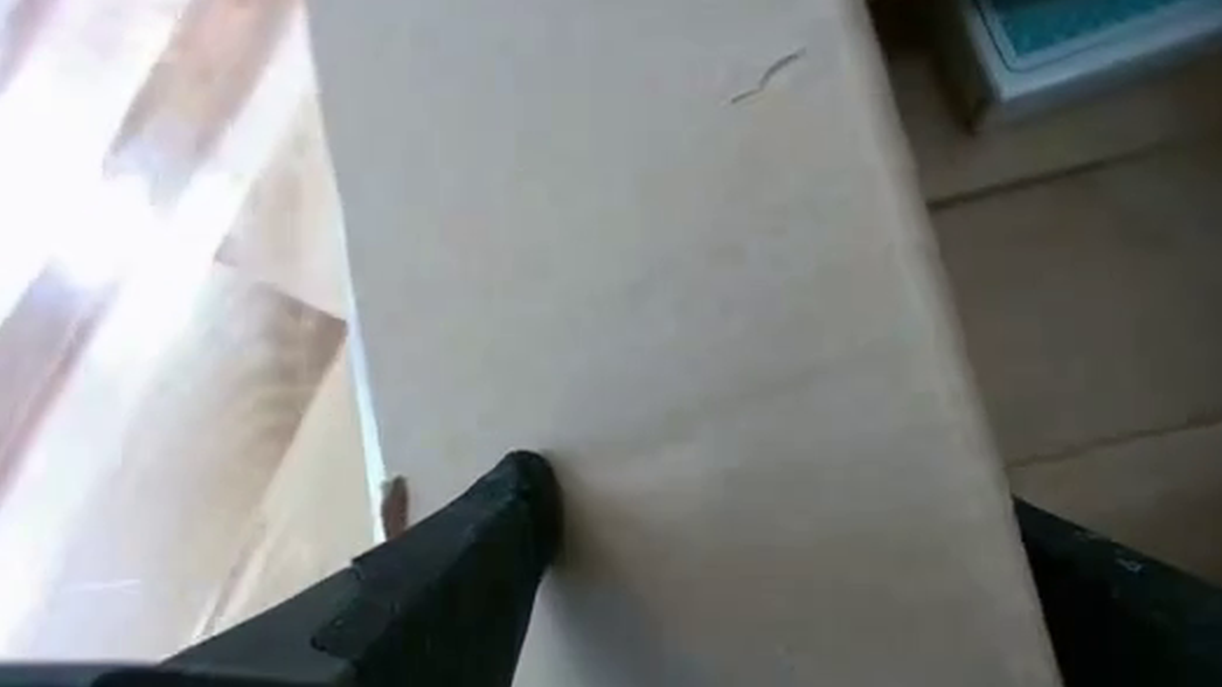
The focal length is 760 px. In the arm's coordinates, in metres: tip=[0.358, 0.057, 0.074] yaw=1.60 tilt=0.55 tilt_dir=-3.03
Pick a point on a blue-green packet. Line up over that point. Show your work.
Blue-green packet: at (1108, 1)
Going straight down, the gripper lands at: (740, 503)
Offset right in the picture ≈ 0.092 m
Offset up in the picture ≈ 0.119 m
Picture right, in the arm's axes = (cos(yaw), sin(yaw)) = (cos(1.60), sin(1.60)) = (-0.029, 1.000)
Picture up, in the arm's axes = (-sin(yaw), cos(yaw)) = (-1.000, -0.029)
Move = offset right * picture right + offset up * picture up = 0.092 * (-0.029, 1.000) + 0.119 * (-1.000, -0.029) = (-0.122, 0.089) m
New position = tip + move = (0.358, 0.057) + (-0.122, 0.089) = (0.236, 0.146) m
Distance to move = sqrt((-0.122)^2 + 0.089^2) = 0.151 m
Lined up already (within 0.02 m)? 0.151 >= 0.02, so no
